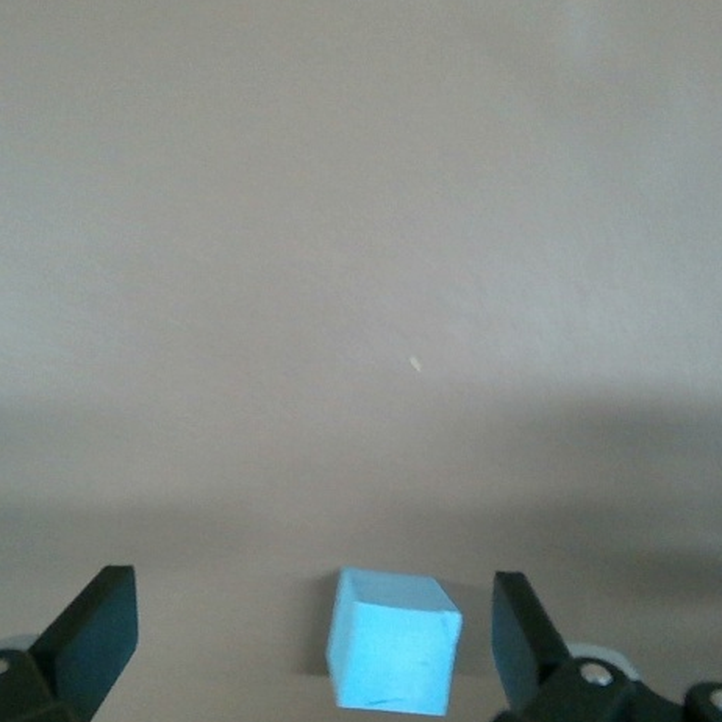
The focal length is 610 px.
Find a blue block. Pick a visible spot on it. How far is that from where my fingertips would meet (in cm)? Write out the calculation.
Where the fingertips would meet: pixel (315, 606), depth: about 16.4 cm
Blue block: pixel (394, 639), depth: about 32.0 cm
Ahead = object depth - fingertip depth = 32.0 - 16.4 = 15.6 cm
Right of the fingertips: about 3.2 cm
Down from the fingertips: about 7.7 cm
Total distance = sqrt(ahead^2 + right^2 + down^2) = sqrt(15.6^2 + 3.2^2 + 7.7^2) = 17.7 cm
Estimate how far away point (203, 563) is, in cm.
37.0
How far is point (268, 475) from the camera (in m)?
0.373
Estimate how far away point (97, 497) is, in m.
0.362
